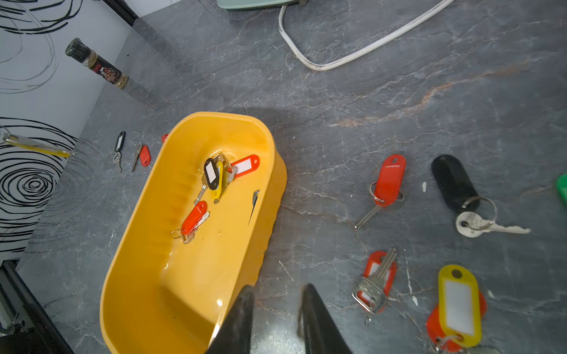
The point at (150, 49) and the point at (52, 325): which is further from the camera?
point at (150, 49)

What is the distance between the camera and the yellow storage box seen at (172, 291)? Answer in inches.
10.2

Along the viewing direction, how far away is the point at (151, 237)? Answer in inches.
10.0

